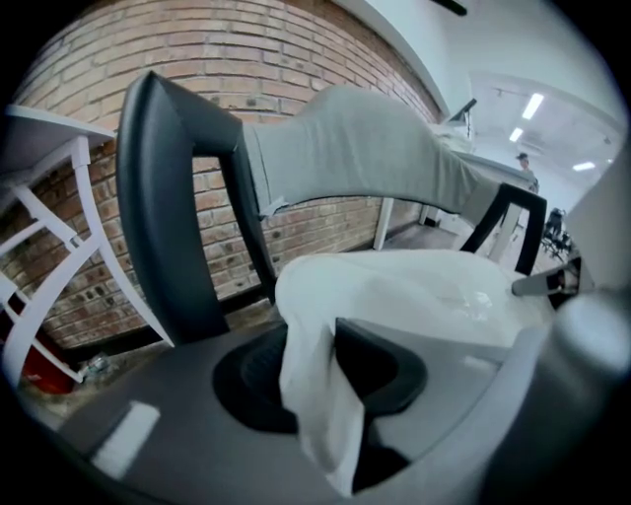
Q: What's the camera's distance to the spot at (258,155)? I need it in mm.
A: about 143 millimeters
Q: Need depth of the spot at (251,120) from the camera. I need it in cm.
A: about 35.5 centimeters
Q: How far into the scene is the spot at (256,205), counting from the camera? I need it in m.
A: about 0.165 meters
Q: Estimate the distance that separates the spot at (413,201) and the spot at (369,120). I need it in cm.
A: about 22.6 centimeters
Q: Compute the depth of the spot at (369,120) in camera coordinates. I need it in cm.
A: about 26.5 centimeters
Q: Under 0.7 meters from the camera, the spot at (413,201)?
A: yes
